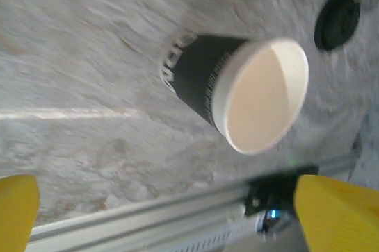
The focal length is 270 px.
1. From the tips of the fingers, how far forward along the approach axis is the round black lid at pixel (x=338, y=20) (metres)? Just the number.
0.318
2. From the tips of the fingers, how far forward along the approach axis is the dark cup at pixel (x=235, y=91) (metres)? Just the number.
0.090
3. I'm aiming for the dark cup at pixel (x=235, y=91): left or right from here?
right
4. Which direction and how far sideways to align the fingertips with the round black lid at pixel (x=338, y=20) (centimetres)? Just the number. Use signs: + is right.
24.2
